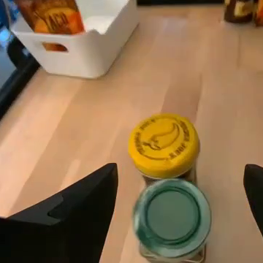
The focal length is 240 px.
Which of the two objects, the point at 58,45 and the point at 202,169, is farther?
the point at 58,45

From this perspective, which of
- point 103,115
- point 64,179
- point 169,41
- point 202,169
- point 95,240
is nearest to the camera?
point 95,240

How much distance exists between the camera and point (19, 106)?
0.384 meters

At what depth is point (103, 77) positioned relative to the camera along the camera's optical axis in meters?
0.384

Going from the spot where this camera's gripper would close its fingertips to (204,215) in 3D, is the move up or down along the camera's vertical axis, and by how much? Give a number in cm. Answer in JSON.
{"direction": "down", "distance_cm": 2.6}

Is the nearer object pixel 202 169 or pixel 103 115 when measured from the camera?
pixel 202 169

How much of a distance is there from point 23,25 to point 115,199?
14.21 inches

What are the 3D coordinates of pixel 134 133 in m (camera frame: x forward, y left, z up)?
(0.169, -0.002, -0.001)

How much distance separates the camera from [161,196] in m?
0.138

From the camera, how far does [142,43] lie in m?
0.415

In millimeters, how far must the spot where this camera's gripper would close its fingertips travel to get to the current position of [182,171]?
45

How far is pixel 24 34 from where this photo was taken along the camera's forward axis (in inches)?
14.03

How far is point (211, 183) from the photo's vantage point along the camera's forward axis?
0.241 metres

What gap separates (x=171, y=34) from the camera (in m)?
0.413

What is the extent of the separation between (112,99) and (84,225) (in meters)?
0.289

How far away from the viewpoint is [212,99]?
307 millimetres

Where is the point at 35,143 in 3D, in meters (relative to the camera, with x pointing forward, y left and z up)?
(0.332, 0.129, -0.016)

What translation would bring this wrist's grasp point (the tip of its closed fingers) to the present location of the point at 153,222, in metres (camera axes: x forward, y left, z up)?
(0.022, 0.008, -0.030)

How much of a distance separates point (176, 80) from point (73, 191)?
29.4 cm

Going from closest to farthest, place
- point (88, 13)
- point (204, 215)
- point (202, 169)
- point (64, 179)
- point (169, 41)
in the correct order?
point (204, 215), point (202, 169), point (64, 179), point (169, 41), point (88, 13)

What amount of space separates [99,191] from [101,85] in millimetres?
306

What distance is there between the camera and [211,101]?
30.5 centimetres

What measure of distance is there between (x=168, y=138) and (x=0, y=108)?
0.315 metres

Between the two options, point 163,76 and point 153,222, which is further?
point 163,76

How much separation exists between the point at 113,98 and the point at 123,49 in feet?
0.378

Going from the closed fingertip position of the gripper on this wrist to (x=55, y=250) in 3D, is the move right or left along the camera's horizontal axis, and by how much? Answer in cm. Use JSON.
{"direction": "left", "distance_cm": 3.8}

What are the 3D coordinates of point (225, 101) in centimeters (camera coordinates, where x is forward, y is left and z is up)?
(30.0, -12.4, 4.0)
